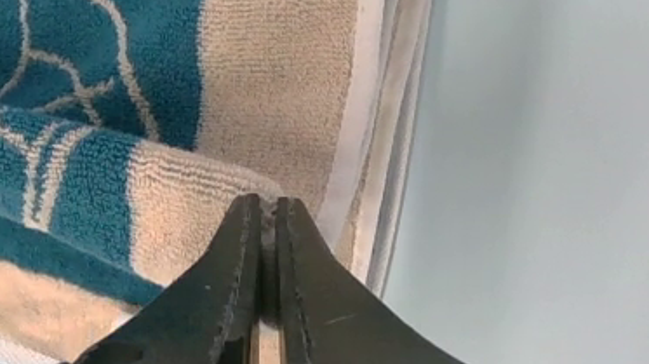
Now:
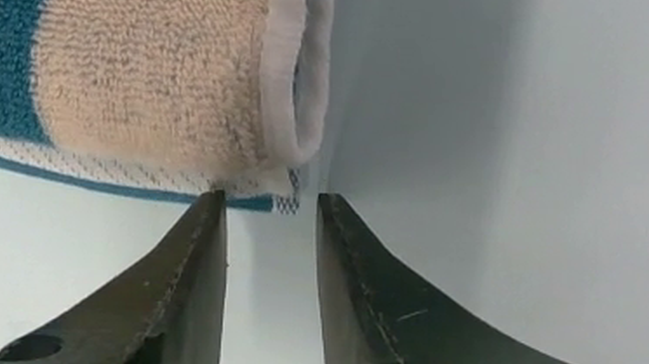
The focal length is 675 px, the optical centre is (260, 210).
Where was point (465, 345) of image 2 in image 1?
on the gripper
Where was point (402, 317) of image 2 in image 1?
on the gripper
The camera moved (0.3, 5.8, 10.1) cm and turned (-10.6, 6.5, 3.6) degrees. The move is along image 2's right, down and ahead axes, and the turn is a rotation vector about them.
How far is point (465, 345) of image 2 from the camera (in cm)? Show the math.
Match in image 1: it moves with the camera, so can't triangulate
Depth ≈ 7.2 cm
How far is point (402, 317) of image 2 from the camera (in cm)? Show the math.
Match in image 1: it moves with the camera, so can't triangulate
Depth ≈ 8.1 cm
